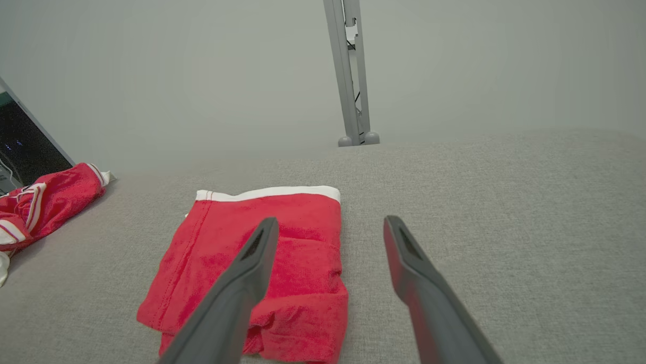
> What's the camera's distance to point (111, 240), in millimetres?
330 millimetres
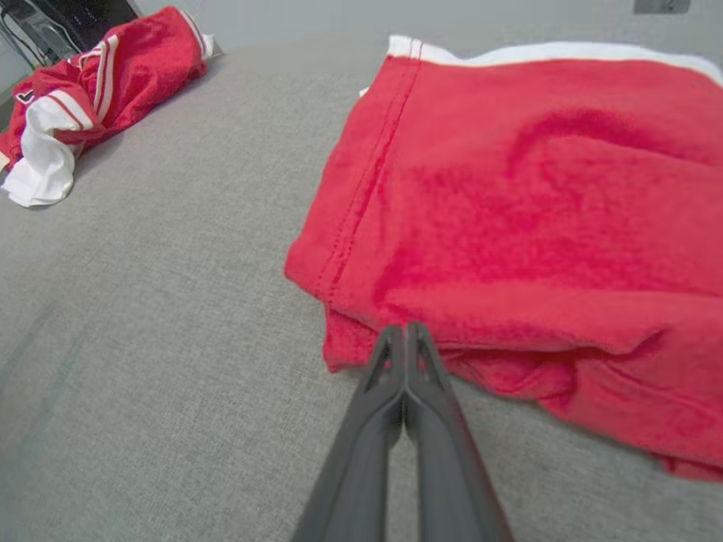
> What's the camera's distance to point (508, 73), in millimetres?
152 millimetres
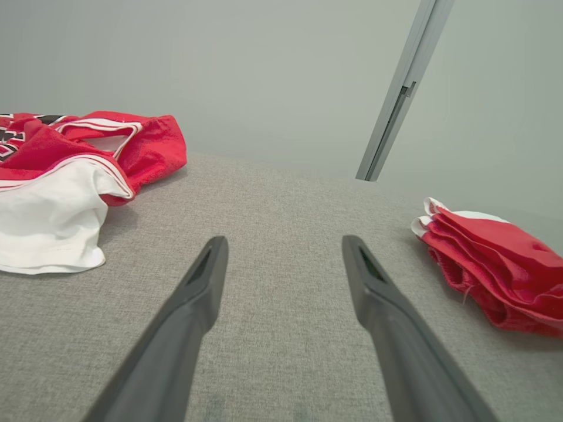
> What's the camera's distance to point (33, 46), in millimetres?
603 millimetres
